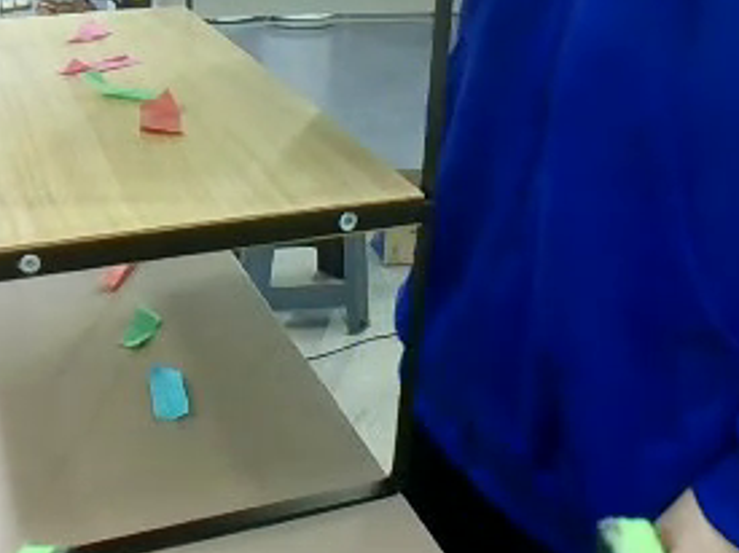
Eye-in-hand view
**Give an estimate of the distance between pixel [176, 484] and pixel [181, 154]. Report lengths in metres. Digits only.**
0.168

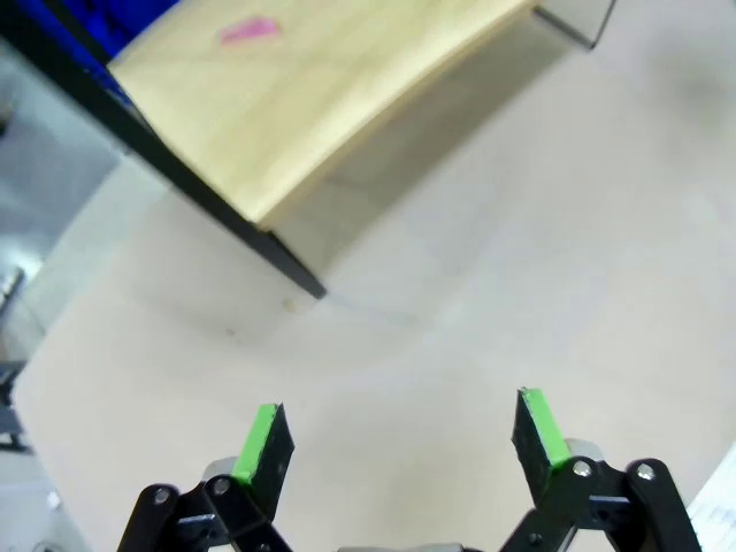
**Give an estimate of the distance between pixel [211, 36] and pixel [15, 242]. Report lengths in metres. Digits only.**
2.166

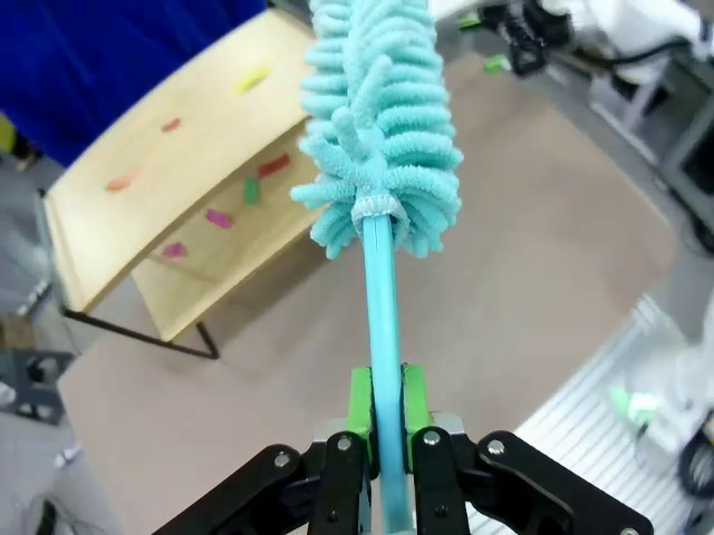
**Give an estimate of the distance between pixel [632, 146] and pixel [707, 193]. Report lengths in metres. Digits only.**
0.474

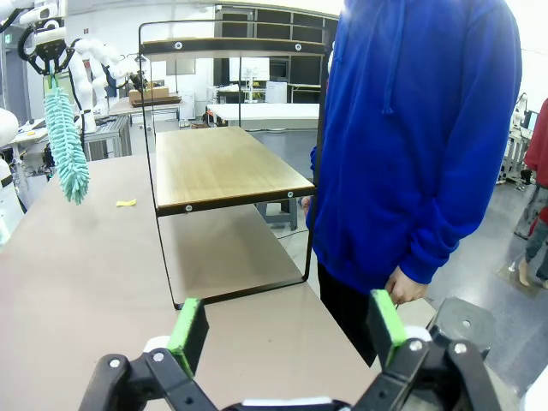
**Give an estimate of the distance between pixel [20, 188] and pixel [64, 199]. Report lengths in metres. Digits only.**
1.875

